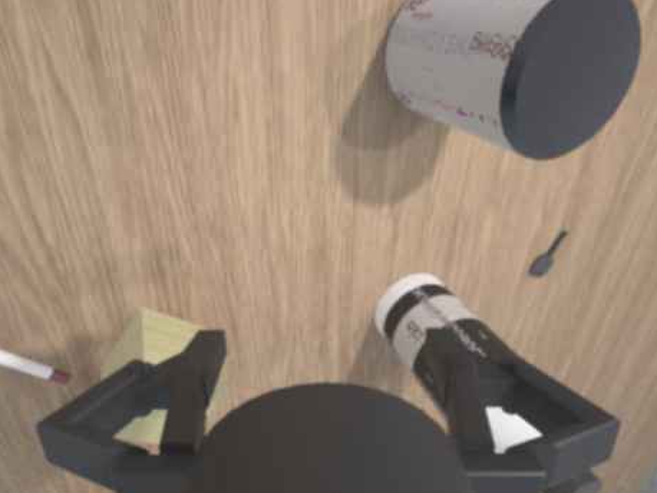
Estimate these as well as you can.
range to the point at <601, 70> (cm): 19.3
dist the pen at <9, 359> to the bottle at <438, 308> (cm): 28.6
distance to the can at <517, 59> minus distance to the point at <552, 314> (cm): -30.1
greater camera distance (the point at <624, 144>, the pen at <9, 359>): point at <624, 144>
